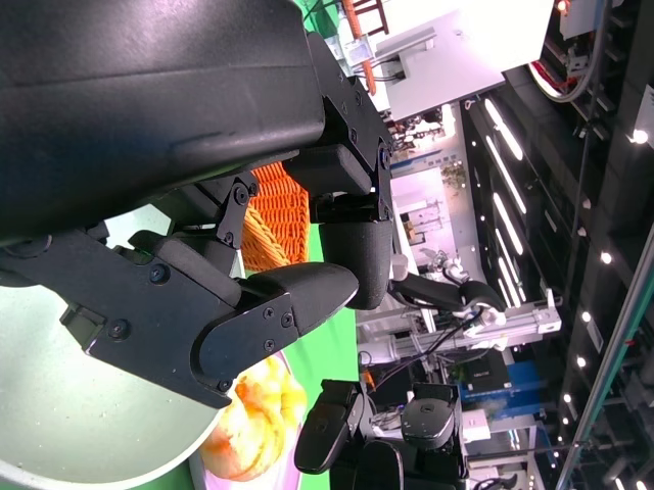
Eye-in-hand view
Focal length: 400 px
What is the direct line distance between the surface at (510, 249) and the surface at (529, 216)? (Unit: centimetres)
53 cm.
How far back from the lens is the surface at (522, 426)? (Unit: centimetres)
576 cm.
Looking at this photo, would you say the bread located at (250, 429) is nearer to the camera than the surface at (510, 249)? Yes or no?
Yes.
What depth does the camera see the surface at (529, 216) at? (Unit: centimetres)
562 cm.
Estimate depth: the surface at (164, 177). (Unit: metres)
0.07 m.
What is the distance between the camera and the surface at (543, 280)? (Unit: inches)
230 in.
